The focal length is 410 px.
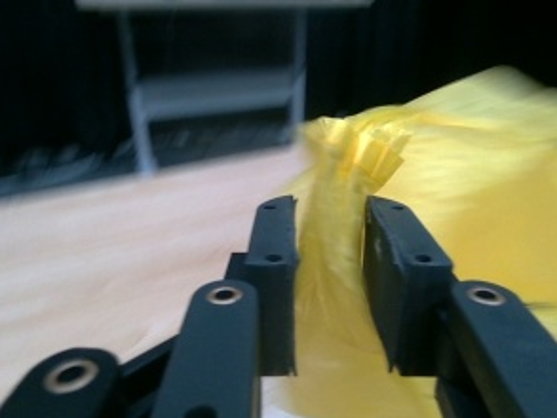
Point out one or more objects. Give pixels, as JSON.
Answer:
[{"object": "bag", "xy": [531, 171]}]

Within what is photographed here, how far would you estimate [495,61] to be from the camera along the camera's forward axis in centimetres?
127.9

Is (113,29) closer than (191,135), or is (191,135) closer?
(113,29)

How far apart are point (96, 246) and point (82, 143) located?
171.1 cm

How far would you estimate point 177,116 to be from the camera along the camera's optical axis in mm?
2109

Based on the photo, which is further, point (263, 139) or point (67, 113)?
point (263, 139)

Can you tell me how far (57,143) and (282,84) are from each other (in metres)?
1.062

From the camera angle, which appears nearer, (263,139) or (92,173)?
(92,173)

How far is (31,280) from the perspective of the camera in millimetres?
336

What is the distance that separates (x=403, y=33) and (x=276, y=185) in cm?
221.3

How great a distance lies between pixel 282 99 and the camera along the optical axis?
1976 mm

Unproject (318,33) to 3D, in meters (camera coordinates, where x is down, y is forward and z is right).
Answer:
(-0.874, 2.045, 0.199)

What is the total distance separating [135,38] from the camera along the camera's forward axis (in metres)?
1.687

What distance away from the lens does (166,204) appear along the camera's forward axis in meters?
0.436

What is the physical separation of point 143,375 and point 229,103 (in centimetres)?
192.3

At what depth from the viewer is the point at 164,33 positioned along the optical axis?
1795 mm

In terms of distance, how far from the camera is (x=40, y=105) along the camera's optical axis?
1786 mm

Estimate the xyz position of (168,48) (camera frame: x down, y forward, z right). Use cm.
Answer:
(-71.0, 183.4, -48.6)
